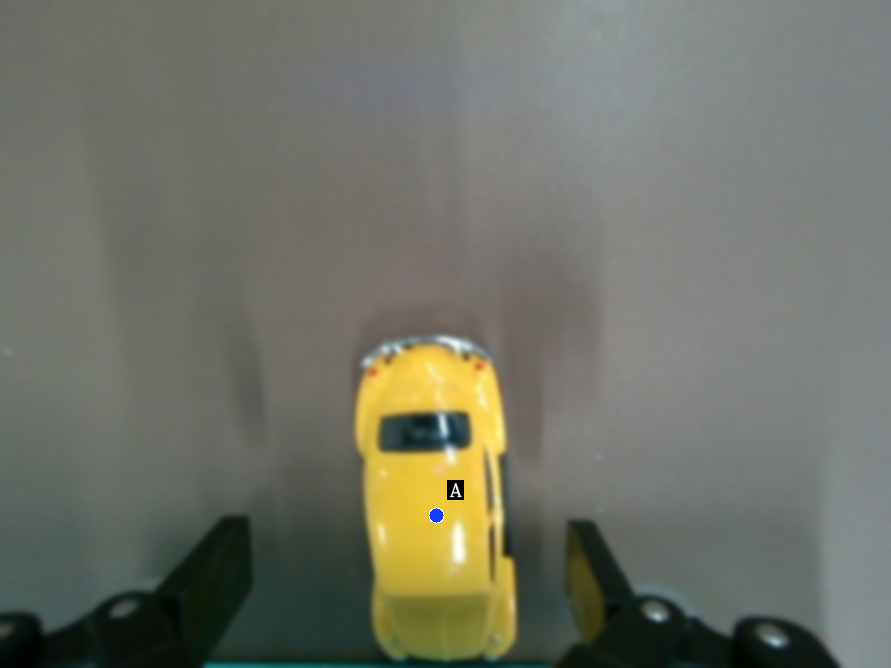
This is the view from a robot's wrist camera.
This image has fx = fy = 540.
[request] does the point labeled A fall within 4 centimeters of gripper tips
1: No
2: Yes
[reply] 2
